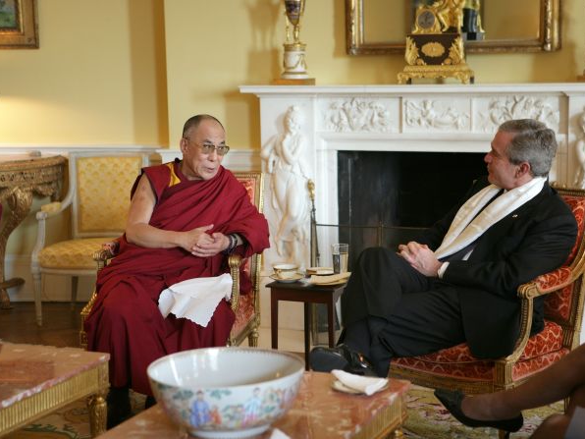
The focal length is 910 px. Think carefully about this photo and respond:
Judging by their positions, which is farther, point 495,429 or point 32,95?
point 32,95

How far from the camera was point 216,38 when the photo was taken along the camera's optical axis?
18.1ft

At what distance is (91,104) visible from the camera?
6113 millimetres

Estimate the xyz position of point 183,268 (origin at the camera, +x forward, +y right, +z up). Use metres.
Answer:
(3.93, -0.47, -0.21)

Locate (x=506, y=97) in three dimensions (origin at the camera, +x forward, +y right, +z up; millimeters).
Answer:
(4844, 1145, 650)

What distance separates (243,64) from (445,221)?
2055 millimetres

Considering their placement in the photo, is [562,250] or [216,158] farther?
[216,158]

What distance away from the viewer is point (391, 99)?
5094 millimetres

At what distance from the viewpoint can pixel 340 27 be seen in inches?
209

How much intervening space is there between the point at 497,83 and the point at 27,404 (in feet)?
10.4

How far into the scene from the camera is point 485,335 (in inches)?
130

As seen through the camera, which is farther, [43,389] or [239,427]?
[43,389]

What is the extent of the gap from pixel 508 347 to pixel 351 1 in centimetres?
259

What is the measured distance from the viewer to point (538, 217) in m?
3.47

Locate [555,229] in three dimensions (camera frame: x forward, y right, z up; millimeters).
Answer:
(3426, 992, -37)

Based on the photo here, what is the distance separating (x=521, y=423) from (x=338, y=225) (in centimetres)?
224

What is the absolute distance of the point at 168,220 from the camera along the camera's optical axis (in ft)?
13.3

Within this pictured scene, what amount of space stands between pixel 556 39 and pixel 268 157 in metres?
1.73

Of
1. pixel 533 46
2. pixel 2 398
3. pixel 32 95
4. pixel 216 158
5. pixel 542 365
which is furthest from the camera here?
pixel 32 95

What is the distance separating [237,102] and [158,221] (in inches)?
66.8

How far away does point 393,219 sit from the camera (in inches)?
215

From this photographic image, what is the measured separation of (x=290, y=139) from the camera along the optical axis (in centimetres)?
525

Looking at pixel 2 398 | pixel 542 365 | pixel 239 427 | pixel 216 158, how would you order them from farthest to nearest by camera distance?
pixel 216 158
pixel 542 365
pixel 2 398
pixel 239 427
